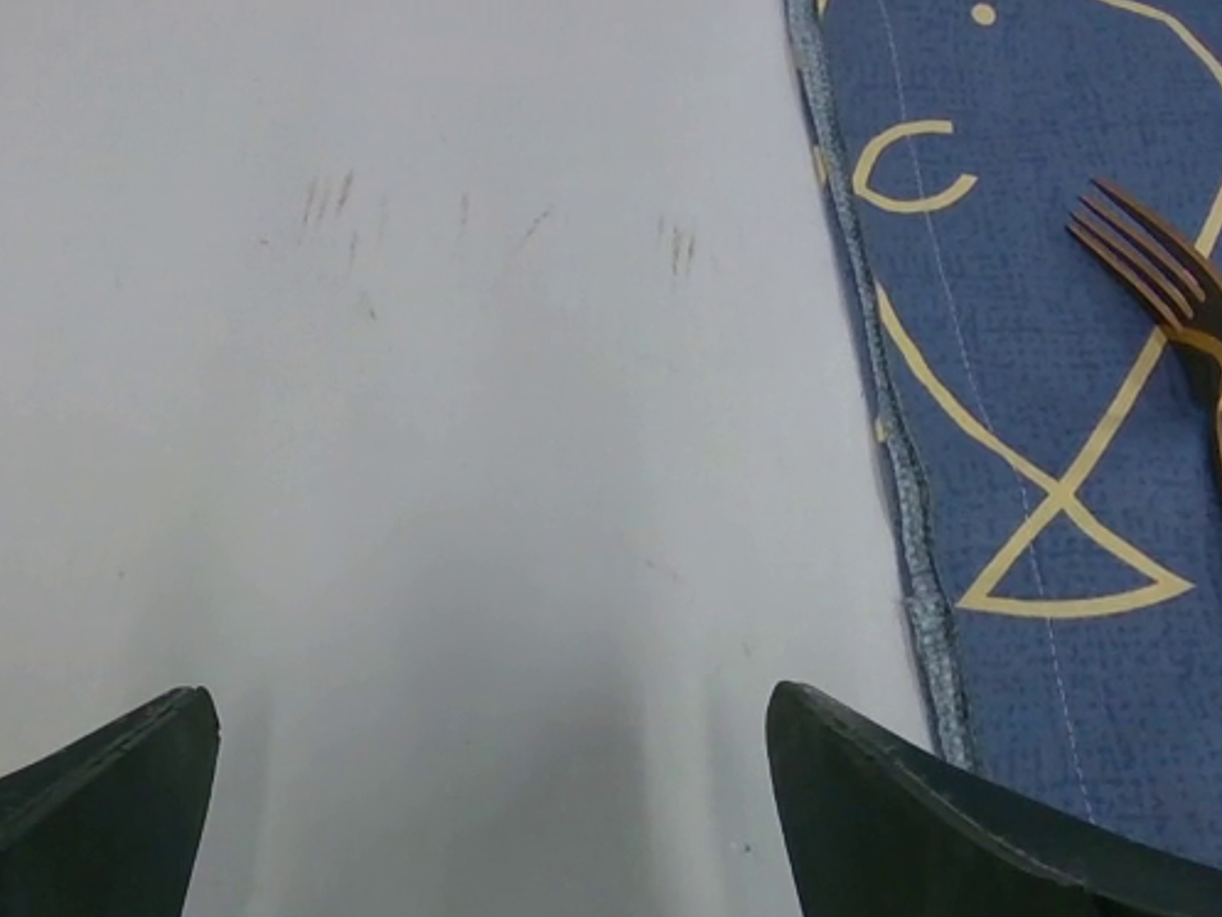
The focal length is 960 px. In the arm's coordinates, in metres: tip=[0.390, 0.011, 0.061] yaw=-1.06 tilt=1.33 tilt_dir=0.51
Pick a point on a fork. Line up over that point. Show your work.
Fork: pixel (1191, 298)
Going straight down, the gripper lands at: (492, 788)
Gap right in the picture ≈ 0.160 m
Gap up in the picture ≈ 0.108 m
Picture right, in the arm's axes = (cos(yaw), sin(yaw)) = (cos(-1.06), sin(-1.06)) = (0.489, -0.872)
Picture up, in the arm's axes = (-sin(yaw), cos(yaw)) = (0.872, 0.489)
Move = gap right × picture right + gap up × picture up = 0.160 × (0.489, -0.872) + 0.108 × (0.872, 0.489) = (0.172, -0.087) m
Target = tip + move = (0.390, 0.011) + (0.172, -0.087) = (0.562, -0.076) m
Distance to move = √(0.172² + (-0.087)²) = 0.193 m
Lined up to begin with (within 0.02 m)? 0.193 ≥ 0.02, so no
